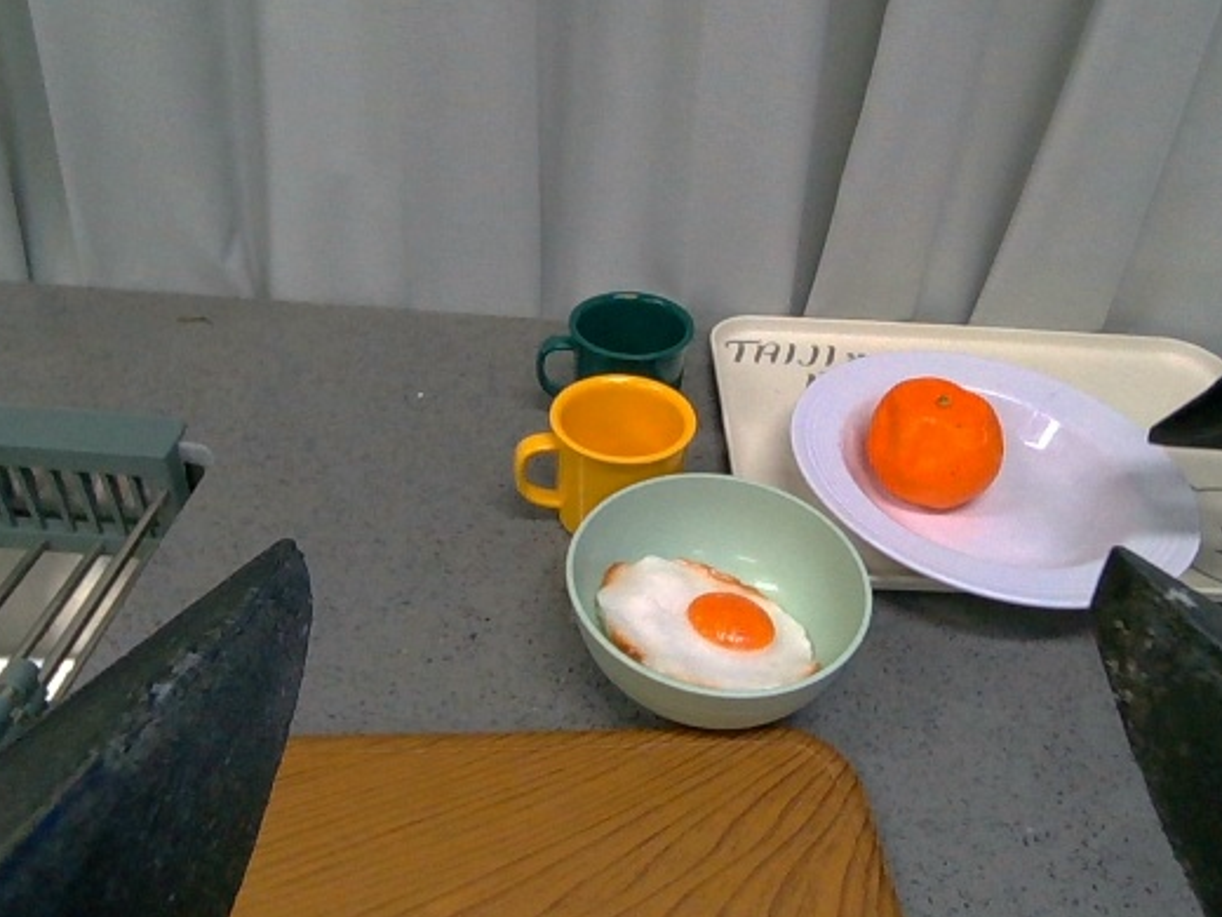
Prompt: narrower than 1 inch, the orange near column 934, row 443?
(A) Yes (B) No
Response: B

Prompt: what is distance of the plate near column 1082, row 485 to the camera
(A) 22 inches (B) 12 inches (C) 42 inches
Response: A

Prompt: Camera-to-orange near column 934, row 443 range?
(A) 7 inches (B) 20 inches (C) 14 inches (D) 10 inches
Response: B

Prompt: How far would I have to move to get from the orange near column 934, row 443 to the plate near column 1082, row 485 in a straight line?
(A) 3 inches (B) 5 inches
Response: B

